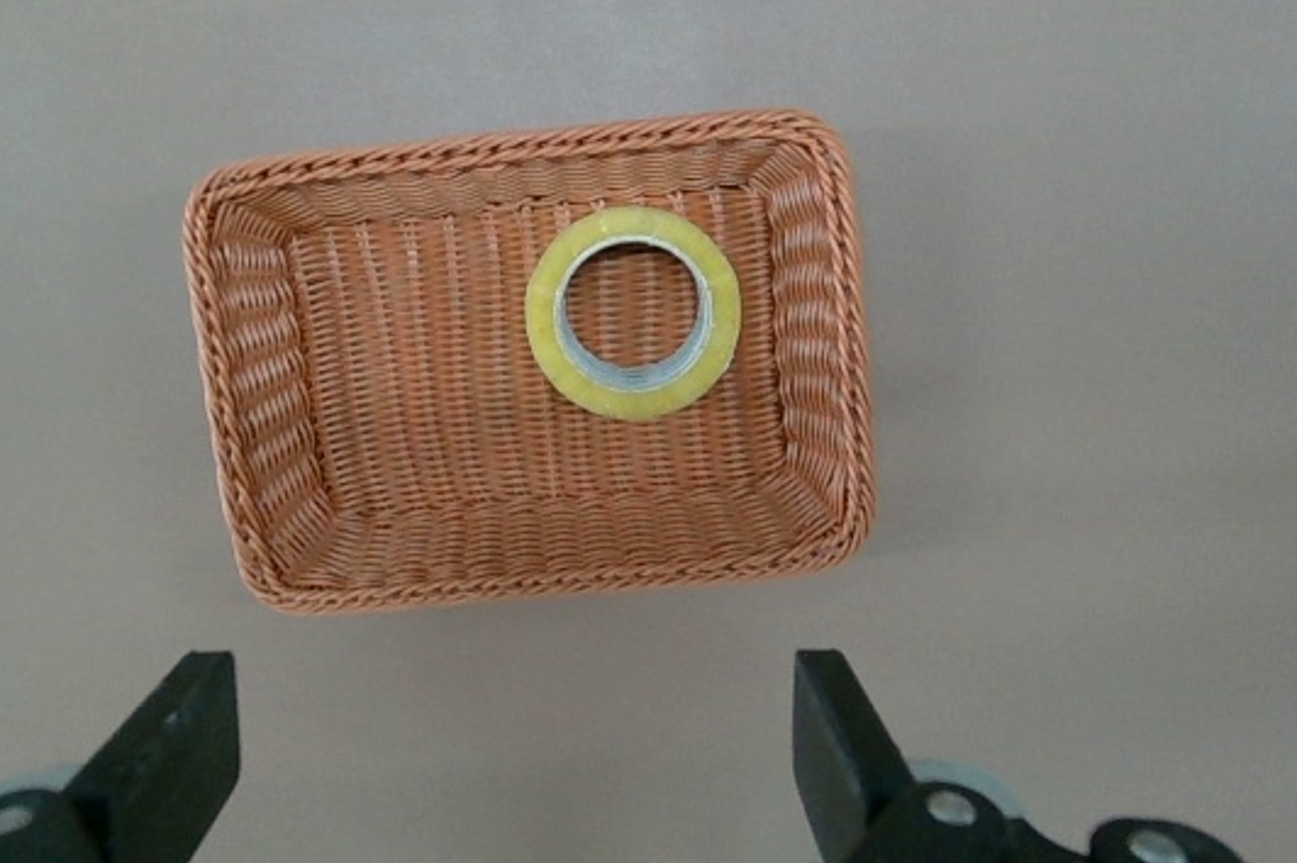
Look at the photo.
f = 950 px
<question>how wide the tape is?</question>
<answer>Around 11.1 centimeters, I'd say.</answer>
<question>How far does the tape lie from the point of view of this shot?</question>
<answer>Roughly 49.1 centimeters.</answer>
